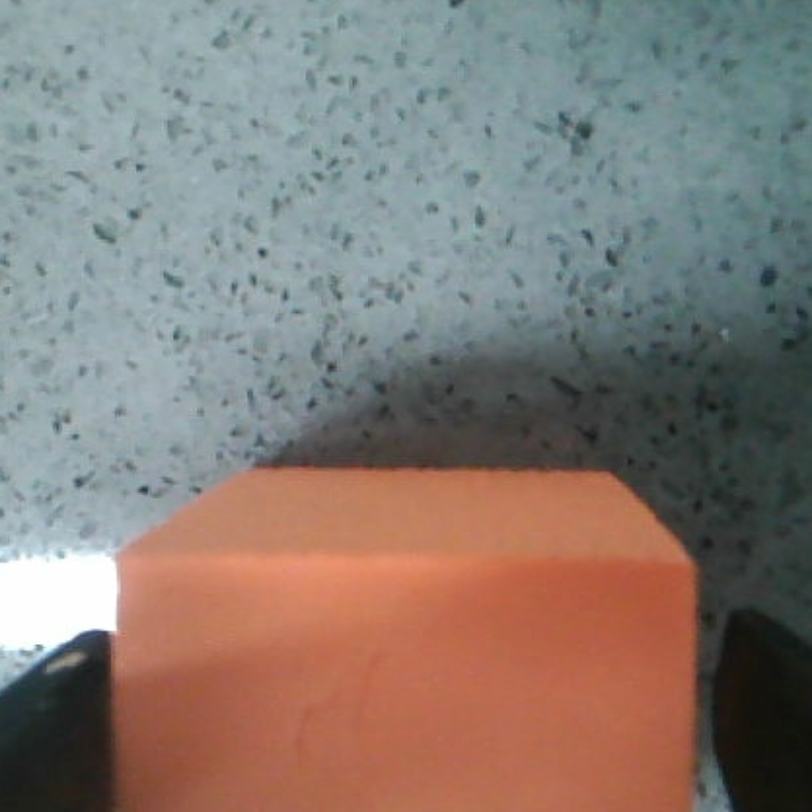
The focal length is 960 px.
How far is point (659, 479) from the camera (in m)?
0.15
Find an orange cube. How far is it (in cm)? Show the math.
Position in the image: (407, 686)
Endpoints: (115, 694), (694, 694)
Apparent span = 694 - 115 = 579 px
Real span ≈ 5.9 cm
Depth = focal length · real span / apparent span = 960 · 5.9 / 579 = 9.8 cm
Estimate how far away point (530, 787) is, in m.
0.10
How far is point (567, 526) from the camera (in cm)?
11.3
